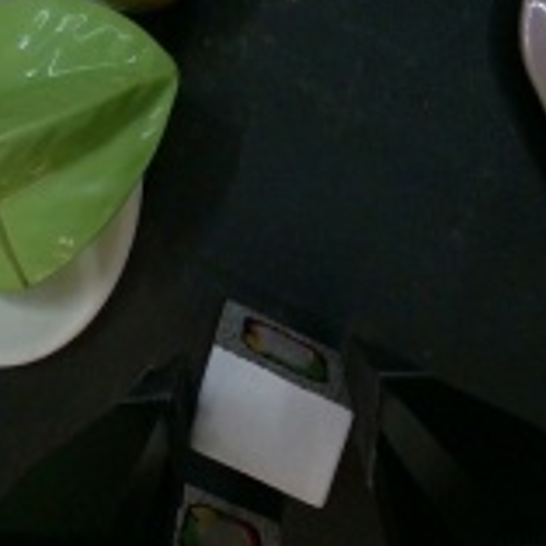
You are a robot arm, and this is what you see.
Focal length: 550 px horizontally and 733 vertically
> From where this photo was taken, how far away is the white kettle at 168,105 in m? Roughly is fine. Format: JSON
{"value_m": null}
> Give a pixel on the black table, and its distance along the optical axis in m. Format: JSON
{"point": [457, 179], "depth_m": 0.16}
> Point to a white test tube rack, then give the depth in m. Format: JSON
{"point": null, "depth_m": null}
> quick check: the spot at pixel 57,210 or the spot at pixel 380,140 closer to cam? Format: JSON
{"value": "spot at pixel 57,210"}
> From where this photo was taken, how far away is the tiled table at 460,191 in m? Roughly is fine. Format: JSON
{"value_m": null}
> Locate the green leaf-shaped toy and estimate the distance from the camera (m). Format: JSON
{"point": [26, 137], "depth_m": 0.11}
